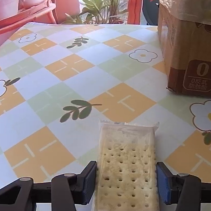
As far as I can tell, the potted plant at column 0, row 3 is 578 mm from the camera.
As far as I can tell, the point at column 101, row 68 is 281 mm from the camera.
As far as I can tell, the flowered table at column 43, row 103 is 235 mm from the camera.
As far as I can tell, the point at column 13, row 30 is 670 mm from the camera.
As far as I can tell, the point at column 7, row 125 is 213 mm from the camera.
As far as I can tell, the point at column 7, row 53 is 348 mm from the camera.
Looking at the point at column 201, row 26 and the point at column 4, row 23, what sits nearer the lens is the point at column 201, row 26.
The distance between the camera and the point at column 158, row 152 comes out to 178 mm.
